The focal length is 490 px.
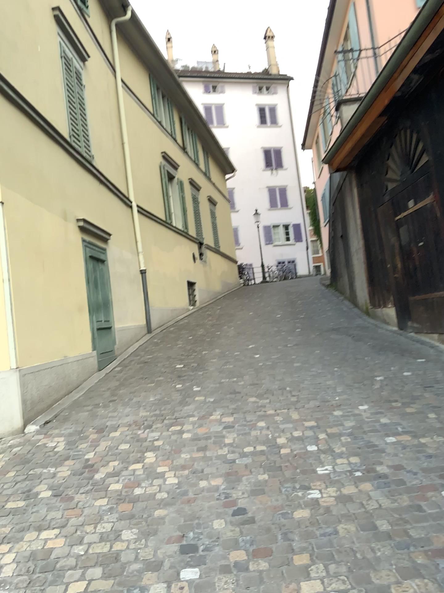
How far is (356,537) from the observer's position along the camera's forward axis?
2.50 meters

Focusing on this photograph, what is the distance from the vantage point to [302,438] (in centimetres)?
389

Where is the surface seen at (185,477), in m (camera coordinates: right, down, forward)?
(-0.26, 1.24, 3.38)

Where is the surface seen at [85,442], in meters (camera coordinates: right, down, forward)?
(-1.17, 1.25, 4.20)

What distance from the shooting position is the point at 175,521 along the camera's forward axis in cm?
283

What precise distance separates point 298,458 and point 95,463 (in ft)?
5.01

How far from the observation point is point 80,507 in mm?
3084

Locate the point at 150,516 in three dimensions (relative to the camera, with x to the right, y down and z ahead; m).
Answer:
(-0.43, 1.30, 2.90)

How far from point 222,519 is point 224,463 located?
2.47ft

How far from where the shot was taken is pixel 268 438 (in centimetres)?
397

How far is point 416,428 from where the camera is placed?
3.81 metres

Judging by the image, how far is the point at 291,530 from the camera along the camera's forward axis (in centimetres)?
262

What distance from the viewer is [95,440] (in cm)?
423

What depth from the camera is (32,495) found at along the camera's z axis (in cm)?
331
